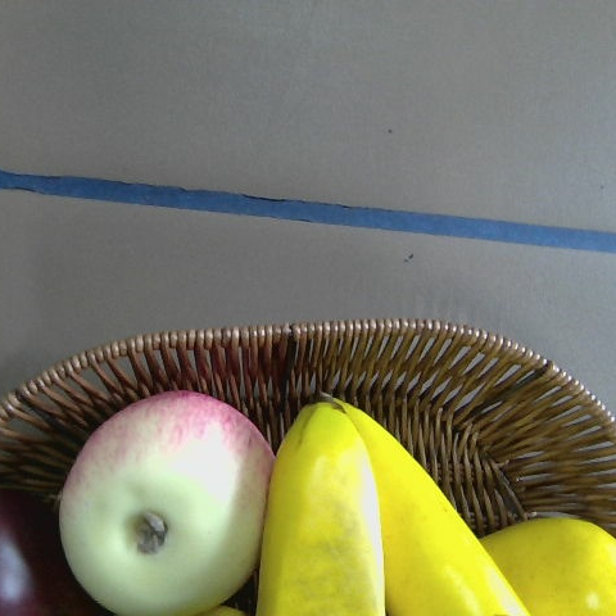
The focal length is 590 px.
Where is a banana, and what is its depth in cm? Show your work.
Location: (321, 552)
Opposite edges: (267, 508), (377, 508)
Span in the image = 377 - 267 = 110 px
Real span ≈ 3.6 cm
Distance from the camera = focal length × real span / span in the image = 590 × 3.6 / 110 = 19.3 cm
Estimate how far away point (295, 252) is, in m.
0.28
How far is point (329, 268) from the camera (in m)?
0.28
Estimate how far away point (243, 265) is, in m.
0.28
